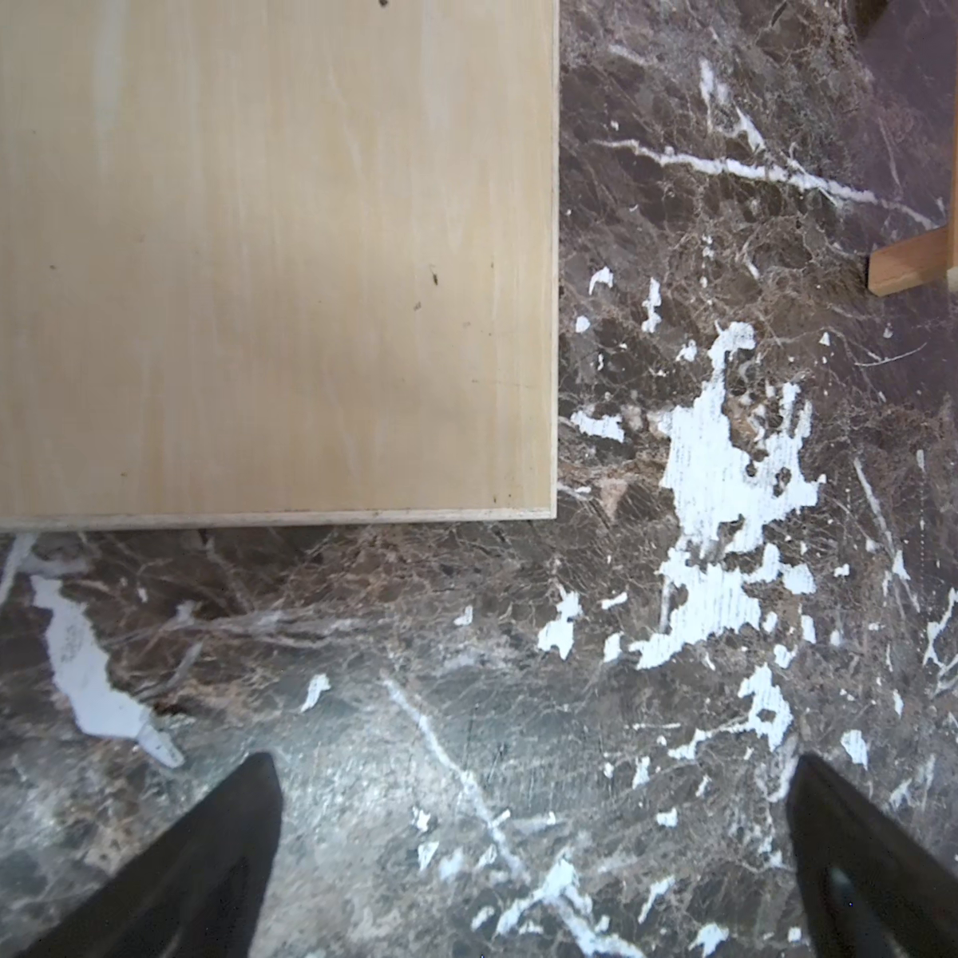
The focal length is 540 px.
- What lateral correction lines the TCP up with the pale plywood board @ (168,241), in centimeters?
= 8.9 to the left
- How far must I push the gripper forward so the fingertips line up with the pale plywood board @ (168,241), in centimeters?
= 7.9
